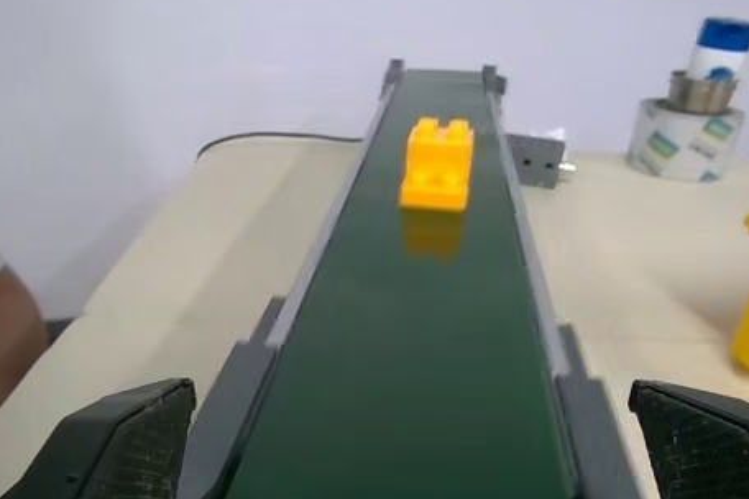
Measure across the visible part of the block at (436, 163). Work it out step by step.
Physical span ≈ 2.9 cm
Edge pixels: (406, 161), (470, 167)
Apparent span = √((470 - 406)² + (167 - 161)²) = 64 px
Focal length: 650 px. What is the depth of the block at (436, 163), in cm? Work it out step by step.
Distance = focal length × physical span / apparent span = 650 × 2.9 / 64 = 29.5 cm
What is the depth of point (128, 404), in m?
0.08
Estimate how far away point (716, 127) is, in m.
0.58
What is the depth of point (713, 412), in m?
0.08
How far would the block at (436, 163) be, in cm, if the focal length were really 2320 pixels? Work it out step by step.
Distance = focal length × physical span / apparent span = 2320 × 2.9 / 64 = 105.1 cm
